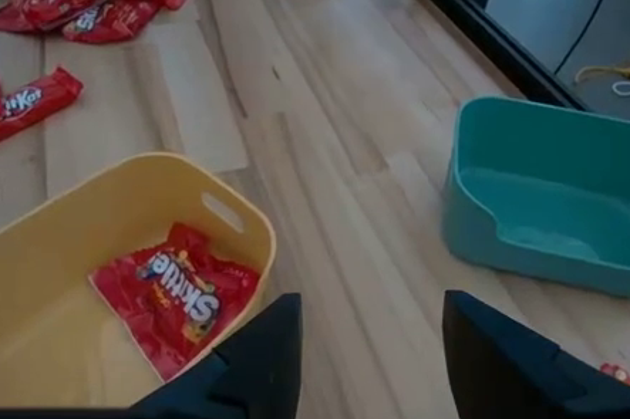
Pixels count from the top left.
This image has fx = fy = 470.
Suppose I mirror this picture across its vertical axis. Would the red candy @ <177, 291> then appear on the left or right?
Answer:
right
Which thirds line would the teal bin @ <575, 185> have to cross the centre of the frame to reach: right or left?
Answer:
left
